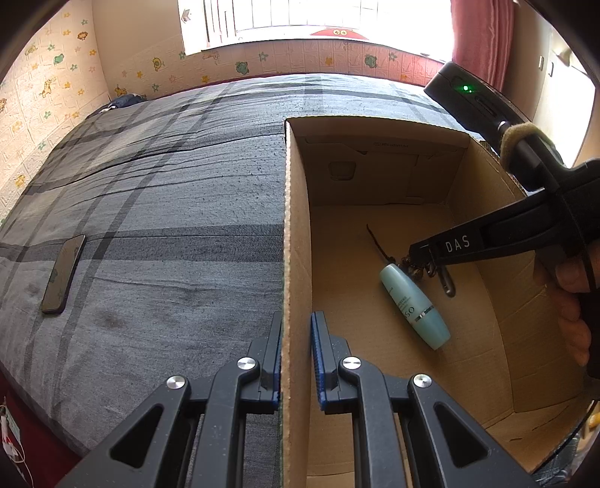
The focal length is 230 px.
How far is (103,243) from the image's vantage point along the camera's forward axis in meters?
0.26

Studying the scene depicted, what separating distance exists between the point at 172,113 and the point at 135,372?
75.0cm

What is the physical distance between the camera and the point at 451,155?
207 mm

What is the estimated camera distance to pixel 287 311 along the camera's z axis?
0.09 metres

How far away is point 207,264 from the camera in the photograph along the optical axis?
232 millimetres

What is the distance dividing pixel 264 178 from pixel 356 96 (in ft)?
1.65

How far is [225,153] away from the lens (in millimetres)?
375

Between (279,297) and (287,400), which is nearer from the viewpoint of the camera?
(287,400)

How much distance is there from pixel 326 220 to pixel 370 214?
5.5 cm

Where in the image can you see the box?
(296, 233)

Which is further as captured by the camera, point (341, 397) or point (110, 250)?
point (110, 250)

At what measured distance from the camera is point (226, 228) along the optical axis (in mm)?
262

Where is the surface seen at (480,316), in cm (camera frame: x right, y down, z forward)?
(19.0, 5.8, 17.6)

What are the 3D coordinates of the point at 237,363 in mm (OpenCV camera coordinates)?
(-21, 38, 77)

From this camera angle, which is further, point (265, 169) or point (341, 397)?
point (265, 169)

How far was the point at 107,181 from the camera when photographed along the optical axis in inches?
14.58

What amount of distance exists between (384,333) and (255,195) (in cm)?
22.7

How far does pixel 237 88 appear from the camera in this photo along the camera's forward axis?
0.63 m
